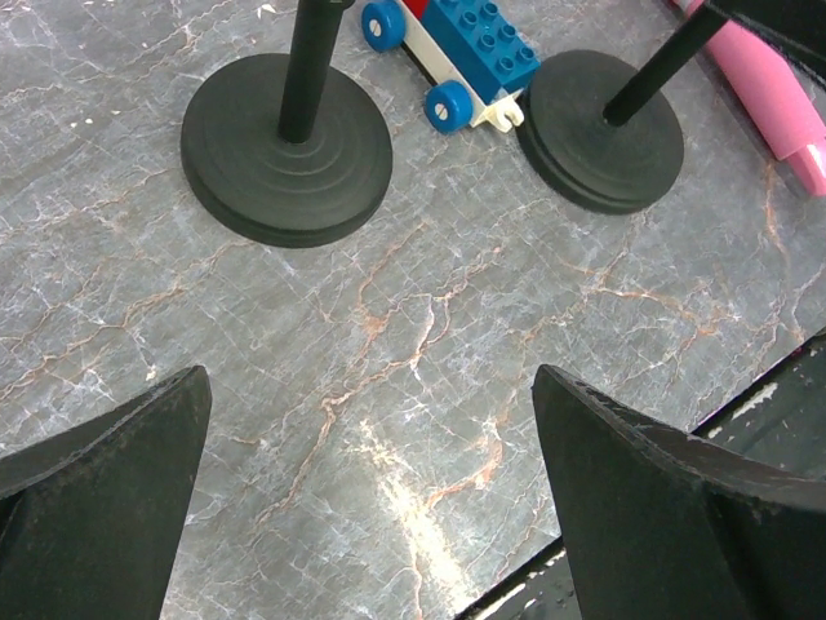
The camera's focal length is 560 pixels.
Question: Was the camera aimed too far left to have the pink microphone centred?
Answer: Yes.

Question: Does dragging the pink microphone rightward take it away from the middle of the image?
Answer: Yes.

